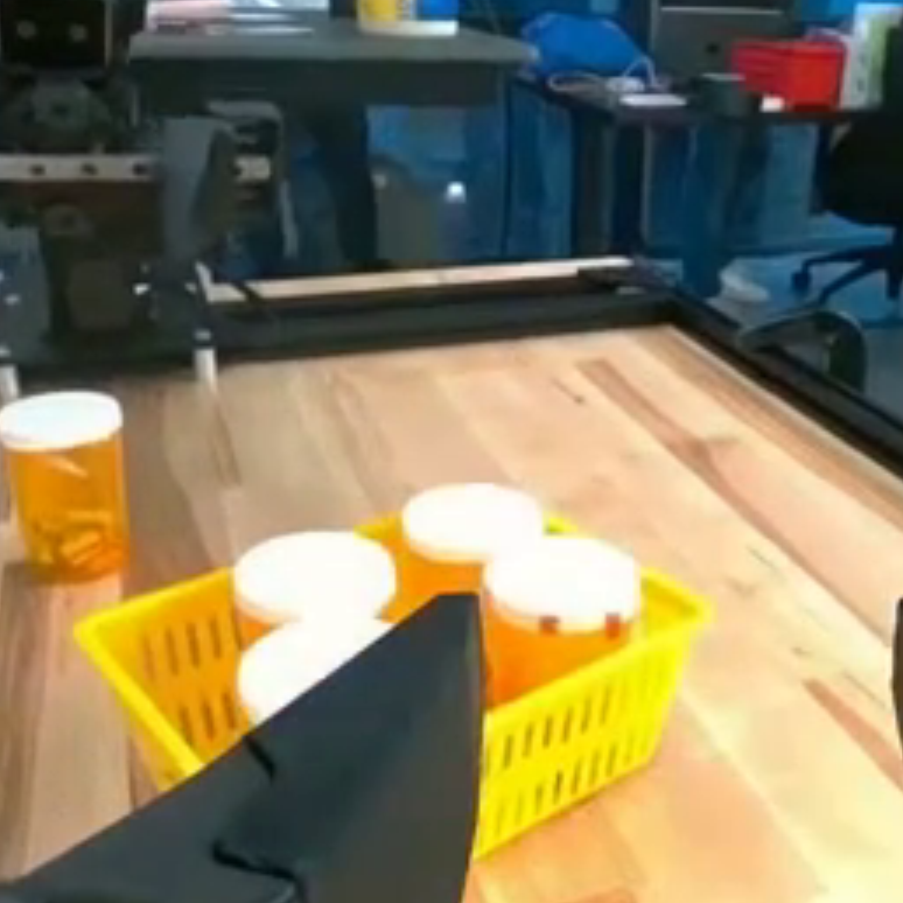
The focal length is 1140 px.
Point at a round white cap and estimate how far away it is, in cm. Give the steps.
Pixel: (309, 575)
Opposite edges: (234, 583), (392, 571)
Apparent span = sqrt((392 - 234)^2 + (583 - 571)^2) = 158 px
True span ≈ 4.3 cm
Depth = focal length * true span / apparent span = 1140 * 4.3 / 158 = 31.0 cm
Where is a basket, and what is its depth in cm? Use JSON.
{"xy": [572, 736], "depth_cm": 31.6}
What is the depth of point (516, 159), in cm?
292.4
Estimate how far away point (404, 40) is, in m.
1.190
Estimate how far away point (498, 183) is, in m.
2.947
